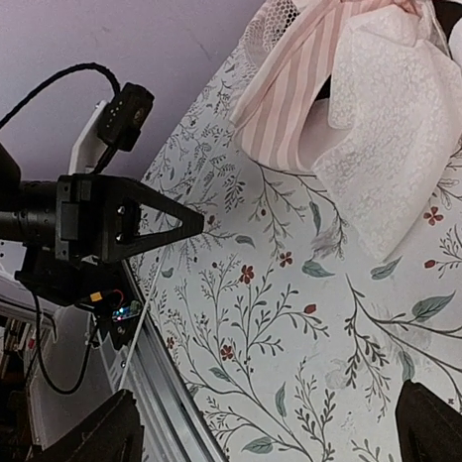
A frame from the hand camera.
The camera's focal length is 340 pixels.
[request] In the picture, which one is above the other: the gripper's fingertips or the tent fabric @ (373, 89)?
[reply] the tent fabric @ (373, 89)
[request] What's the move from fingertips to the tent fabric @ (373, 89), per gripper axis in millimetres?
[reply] right 80; up 89; forward 189
